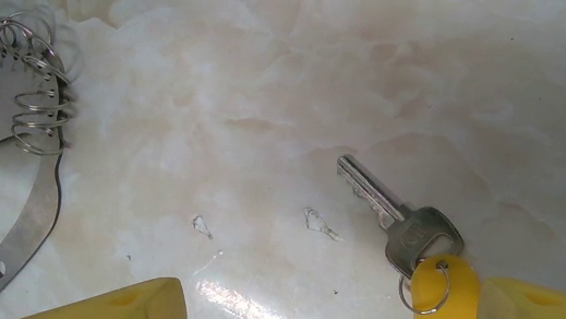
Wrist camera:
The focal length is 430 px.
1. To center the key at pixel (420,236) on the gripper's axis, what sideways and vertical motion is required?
right 3.0 cm, down 2.1 cm
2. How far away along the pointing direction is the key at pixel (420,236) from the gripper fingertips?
about 4.8 cm
